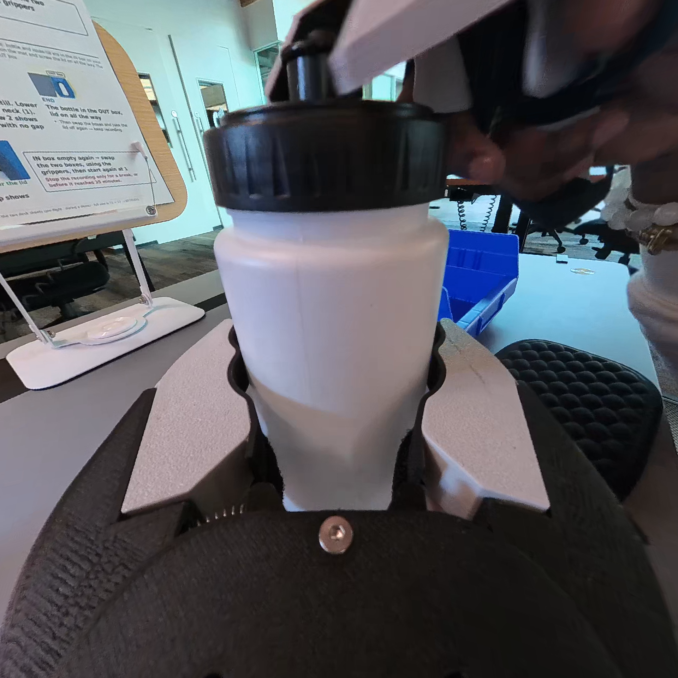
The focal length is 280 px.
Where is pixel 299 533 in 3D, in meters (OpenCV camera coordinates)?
(-0.007, 0.034, 0.049)

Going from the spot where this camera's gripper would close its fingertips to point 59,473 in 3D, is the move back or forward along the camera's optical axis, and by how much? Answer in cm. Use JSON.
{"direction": "forward", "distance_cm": 9.0}

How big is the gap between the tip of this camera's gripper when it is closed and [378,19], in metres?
0.105

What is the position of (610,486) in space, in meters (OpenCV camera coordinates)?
(0.172, 0.093, 0.180)

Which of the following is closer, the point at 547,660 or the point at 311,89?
the point at 547,660

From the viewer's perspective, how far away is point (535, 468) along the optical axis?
2.50 inches

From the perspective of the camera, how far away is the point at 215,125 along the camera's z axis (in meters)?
4.316

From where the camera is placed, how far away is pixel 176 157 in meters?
4.087

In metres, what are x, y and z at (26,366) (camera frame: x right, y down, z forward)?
(-0.403, 0.035, 0.367)

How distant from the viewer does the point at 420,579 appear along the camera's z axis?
44 mm

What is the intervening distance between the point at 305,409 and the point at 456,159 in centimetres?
10.3

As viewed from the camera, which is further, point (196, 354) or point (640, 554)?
point (196, 354)

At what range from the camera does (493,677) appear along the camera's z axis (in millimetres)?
36

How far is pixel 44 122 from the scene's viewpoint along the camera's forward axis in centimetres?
32.0

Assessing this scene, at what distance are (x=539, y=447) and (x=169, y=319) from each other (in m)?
0.509

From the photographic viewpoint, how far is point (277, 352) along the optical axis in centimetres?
8.0

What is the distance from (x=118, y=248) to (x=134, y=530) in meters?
5.068

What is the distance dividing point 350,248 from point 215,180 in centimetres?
3.8

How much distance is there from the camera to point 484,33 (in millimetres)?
88

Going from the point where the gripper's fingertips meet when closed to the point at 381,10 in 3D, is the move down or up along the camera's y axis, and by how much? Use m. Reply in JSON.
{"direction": "up", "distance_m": 0.047}

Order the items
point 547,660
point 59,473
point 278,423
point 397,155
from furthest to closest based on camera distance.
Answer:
point 59,473, point 278,423, point 397,155, point 547,660

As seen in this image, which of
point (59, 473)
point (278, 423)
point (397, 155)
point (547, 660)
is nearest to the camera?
point (547, 660)

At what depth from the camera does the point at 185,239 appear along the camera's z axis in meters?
4.345

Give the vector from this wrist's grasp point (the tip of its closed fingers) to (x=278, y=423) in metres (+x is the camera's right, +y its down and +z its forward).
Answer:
(-0.020, 0.039, -0.045)

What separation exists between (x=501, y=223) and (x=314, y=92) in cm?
188.0

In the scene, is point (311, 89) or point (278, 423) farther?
point (278, 423)

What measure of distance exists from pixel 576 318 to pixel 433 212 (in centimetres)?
343.5
